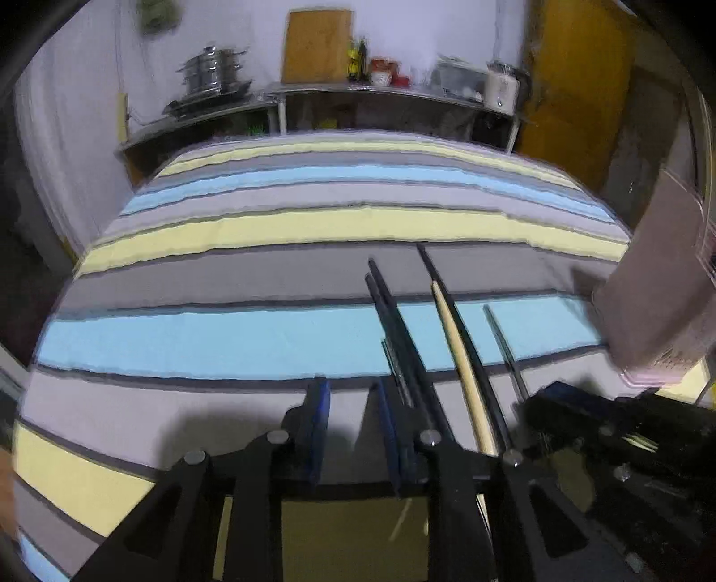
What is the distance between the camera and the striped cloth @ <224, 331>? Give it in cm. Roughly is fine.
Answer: 14
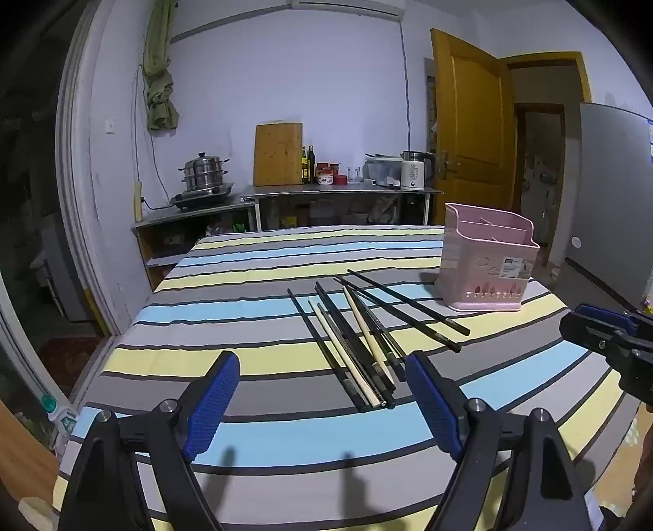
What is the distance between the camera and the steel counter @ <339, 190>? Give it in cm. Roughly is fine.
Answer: 128
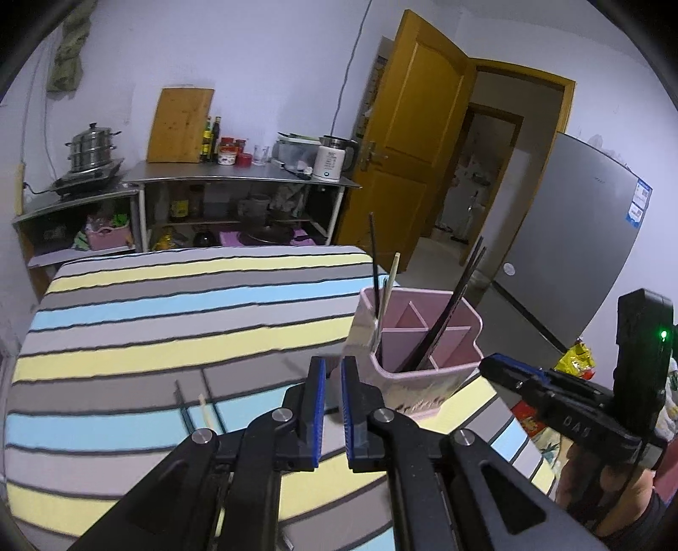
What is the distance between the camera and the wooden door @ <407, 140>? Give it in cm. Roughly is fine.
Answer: 139
